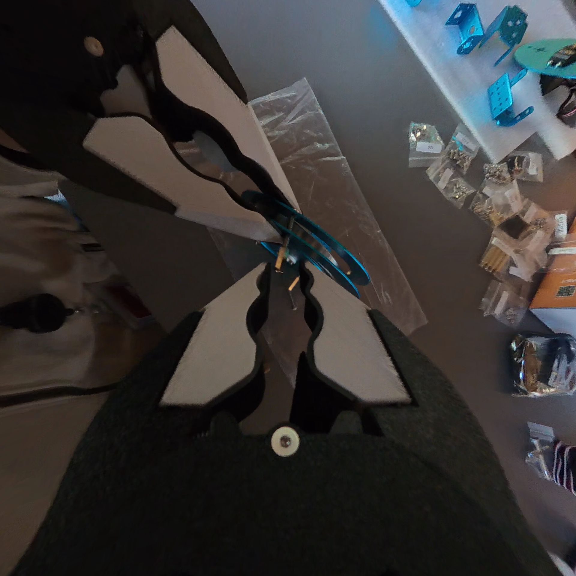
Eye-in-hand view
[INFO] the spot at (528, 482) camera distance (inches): 11.2
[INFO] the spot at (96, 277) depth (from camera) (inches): 9.3
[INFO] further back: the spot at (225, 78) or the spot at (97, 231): spot at (97, 231)
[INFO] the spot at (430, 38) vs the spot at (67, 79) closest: spot at (67, 79)
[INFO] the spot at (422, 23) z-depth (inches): 12.3
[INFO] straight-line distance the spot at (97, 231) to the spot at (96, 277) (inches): 1.8
